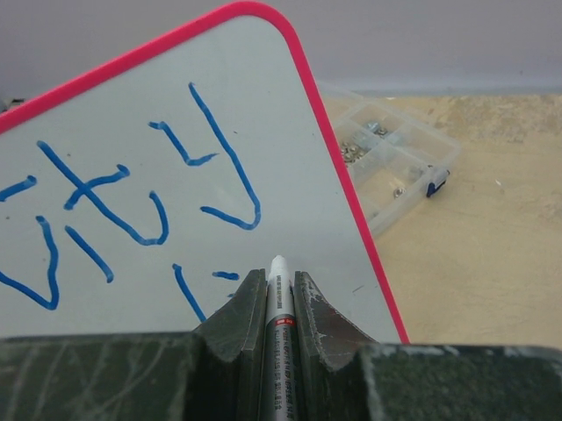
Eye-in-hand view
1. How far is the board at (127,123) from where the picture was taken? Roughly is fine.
about 16 cm
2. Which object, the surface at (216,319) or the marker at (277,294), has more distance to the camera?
the marker at (277,294)
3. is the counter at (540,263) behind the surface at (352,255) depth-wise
yes
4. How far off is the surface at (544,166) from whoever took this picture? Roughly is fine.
about 39 cm
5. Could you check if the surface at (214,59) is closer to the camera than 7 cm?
no
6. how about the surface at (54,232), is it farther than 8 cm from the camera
yes
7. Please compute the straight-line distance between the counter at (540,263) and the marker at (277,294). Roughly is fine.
about 32 cm
